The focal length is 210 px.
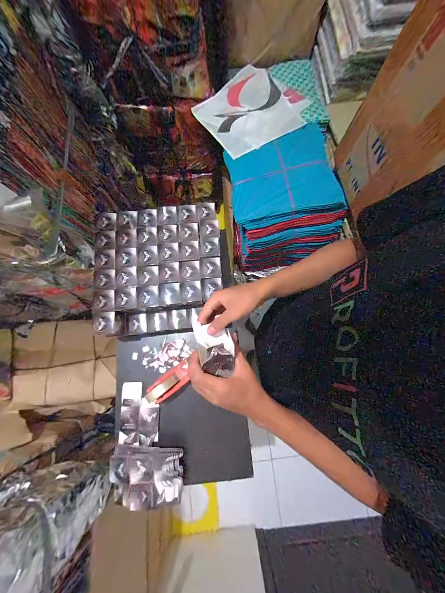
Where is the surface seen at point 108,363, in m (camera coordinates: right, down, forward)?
(-0.564, 0.329, 1.017)

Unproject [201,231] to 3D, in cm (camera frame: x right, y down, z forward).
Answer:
(-6.1, -19.4, 60.9)

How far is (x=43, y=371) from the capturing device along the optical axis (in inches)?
39.18

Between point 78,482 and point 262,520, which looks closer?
point 78,482

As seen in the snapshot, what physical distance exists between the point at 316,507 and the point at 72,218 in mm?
1803

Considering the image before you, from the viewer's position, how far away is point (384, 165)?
1.751ft

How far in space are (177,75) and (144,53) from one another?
0.118 m

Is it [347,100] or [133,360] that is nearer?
[133,360]

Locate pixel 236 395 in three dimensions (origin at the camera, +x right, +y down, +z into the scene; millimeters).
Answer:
(22, 163, 340)

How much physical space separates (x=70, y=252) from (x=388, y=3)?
3.802 feet

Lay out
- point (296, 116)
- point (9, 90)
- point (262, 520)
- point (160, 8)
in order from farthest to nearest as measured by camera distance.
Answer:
point (262, 520) > point (296, 116) > point (160, 8) > point (9, 90)

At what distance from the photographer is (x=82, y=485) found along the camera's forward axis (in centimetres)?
57.0

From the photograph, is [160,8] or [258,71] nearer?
[160,8]

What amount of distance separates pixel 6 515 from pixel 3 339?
34.01 inches

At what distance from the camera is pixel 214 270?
1.915 ft

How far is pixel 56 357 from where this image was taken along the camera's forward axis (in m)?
1.025

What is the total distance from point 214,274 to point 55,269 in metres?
0.534

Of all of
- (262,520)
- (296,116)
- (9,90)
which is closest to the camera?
(9,90)

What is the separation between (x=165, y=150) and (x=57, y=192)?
0.670 metres

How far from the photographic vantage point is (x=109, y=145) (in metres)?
1.048

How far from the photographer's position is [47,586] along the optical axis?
0.427 m

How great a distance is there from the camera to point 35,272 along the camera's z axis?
666 millimetres

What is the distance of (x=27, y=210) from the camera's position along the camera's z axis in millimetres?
462
